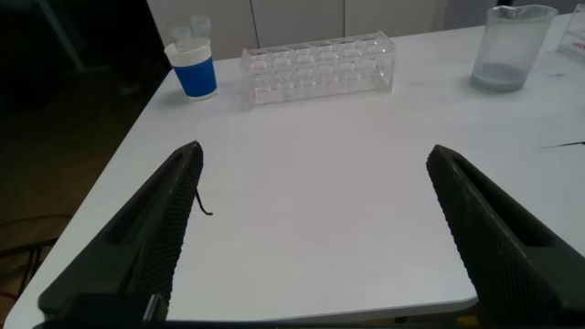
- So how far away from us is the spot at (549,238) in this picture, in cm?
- 7.3 cm
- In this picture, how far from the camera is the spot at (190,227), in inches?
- 12.6 in
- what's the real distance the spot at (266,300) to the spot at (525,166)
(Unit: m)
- 0.315 m
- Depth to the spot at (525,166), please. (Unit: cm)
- 32.7 cm
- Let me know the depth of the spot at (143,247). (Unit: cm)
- 7.4 cm
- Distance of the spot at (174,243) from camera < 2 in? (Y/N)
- N
